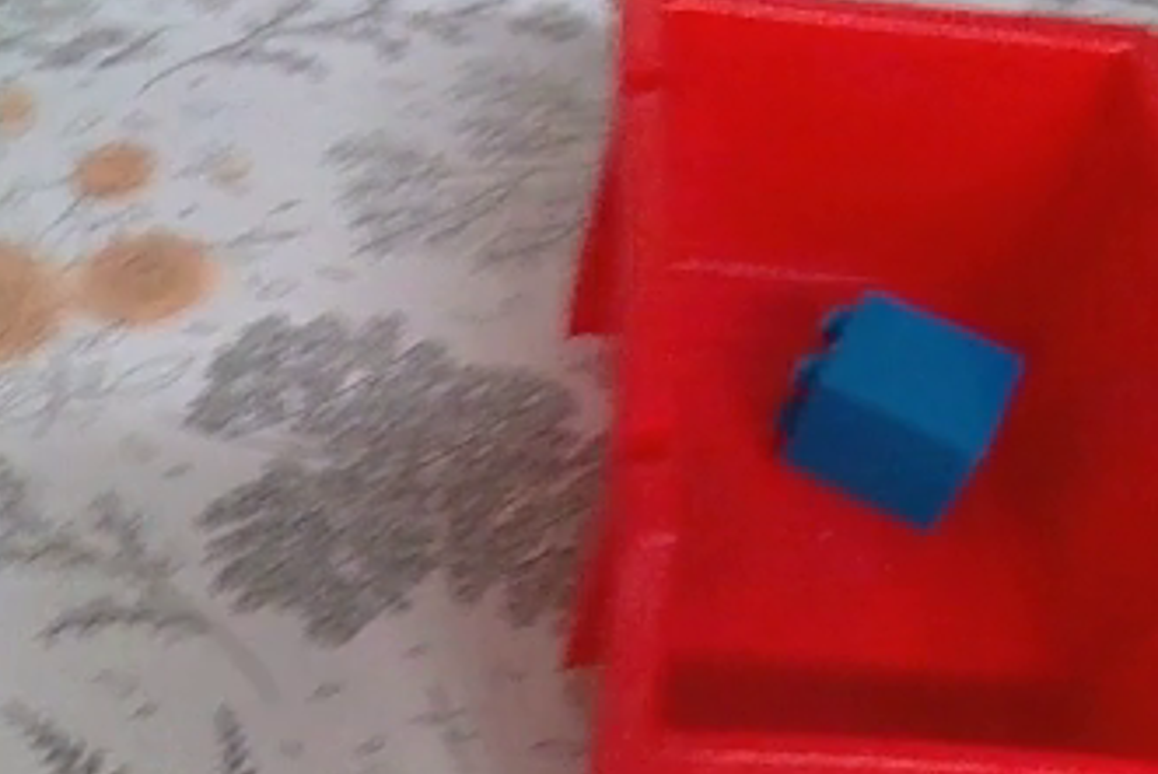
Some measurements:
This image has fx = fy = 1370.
Looking at the image, the red tray at (932,768) is positioned relative to the blue brick at (897,404) in this vertical direction: down.
The direction the red tray at (932,768) must move sideways to be horizontally centred in the image is left.
To be horizontally centred in the photo, the blue brick at (897,404) would need to move left.
